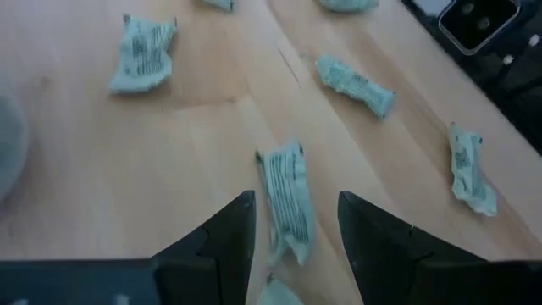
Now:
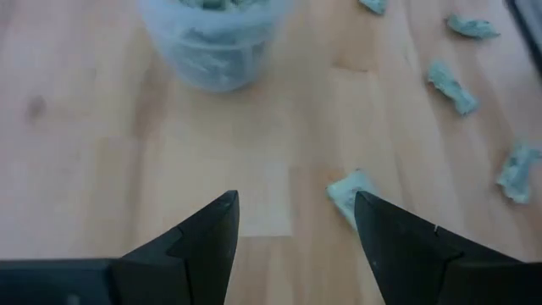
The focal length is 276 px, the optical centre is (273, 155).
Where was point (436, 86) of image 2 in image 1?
[337, 90]
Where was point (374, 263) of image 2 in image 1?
on the gripper
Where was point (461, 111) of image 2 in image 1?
[379, 112]
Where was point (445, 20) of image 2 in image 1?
[316, 0]
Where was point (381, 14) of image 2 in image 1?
[231, 10]
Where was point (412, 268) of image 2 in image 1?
on the gripper
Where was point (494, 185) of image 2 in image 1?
[457, 202]
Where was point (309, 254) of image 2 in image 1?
out of view
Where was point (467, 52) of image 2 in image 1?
[354, 31]
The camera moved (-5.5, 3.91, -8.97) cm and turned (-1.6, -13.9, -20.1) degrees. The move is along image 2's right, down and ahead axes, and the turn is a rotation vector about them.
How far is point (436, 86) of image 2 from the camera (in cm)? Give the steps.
Same point in image 1: (337, 90)
Lens distortion: small
Without the rotation = (337, 90) rotated by (1.6, 13.9, 20.1) degrees = (436, 116)
Parallax in y = 116 - 86 = 30 px
Pixels from centre = 116 - 155 = -39 px
Depth = (focal length * move down - pixels from centre * move ahead) / parallax = (276 * 3.91 - (-39) * (-8.97)) / 30 = (1079.16 - 349.83) / 30 = 729.33 / 30 = 24.3 cm
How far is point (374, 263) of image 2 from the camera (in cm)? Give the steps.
Same point in image 1: it moves with the camera, so can't triangulate
Depth by eye: about 9.0 cm
